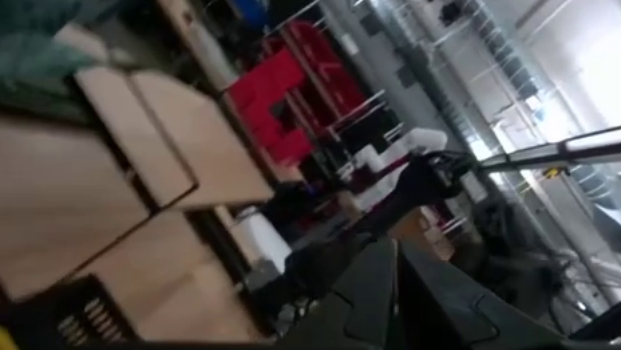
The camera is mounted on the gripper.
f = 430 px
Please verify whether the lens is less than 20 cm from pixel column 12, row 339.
no
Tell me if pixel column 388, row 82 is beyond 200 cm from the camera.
yes
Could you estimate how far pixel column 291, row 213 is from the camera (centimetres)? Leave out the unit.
301.4
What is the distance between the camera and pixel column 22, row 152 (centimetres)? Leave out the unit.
51.3
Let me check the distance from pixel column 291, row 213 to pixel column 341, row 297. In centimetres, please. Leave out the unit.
295.6
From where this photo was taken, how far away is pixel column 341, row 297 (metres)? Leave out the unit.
0.072
